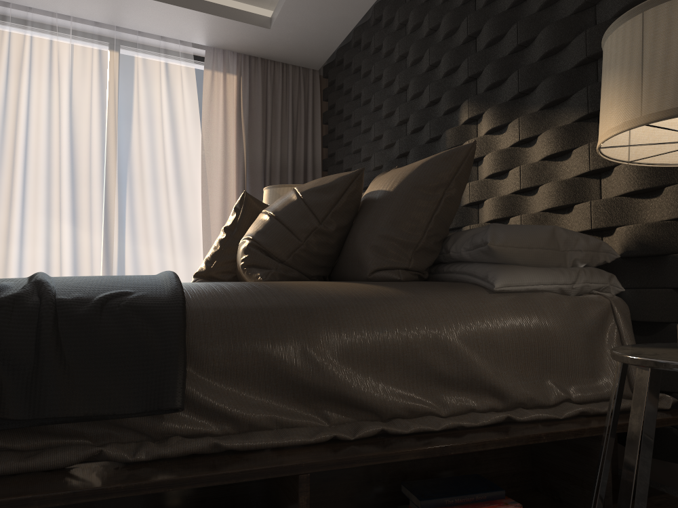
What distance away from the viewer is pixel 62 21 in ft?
14.3

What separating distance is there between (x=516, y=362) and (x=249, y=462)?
734 millimetres

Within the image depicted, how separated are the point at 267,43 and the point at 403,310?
369cm

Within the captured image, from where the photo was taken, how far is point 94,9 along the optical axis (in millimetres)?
4204

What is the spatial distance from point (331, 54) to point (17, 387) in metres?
4.13

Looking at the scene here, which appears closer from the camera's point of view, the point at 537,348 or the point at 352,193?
the point at 537,348

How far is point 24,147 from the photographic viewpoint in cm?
422

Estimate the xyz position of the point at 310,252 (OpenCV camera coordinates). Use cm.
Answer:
(-10, -1, 207)

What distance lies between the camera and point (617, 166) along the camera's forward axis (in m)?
1.84

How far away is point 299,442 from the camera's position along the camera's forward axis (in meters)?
1.28

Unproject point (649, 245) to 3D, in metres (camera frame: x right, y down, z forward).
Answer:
(0.93, -0.02, 1.69)

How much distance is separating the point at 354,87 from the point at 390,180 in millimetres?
2423

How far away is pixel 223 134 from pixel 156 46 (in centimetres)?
78

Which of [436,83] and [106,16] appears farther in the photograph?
[106,16]

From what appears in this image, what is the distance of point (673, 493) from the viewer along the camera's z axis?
1.66m

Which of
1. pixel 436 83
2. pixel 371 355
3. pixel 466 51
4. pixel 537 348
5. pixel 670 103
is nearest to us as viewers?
pixel 670 103

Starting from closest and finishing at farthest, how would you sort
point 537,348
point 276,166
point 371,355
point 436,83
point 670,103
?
point 670,103
point 371,355
point 537,348
point 436,83
point 276,166

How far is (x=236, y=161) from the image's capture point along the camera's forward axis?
4.86 meters

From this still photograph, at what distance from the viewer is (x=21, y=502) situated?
1031mm

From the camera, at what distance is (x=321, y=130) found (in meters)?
5.26

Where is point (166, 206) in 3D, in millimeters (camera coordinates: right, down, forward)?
(-1263, -354, 4565)

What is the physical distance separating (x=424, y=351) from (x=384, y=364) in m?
0.11
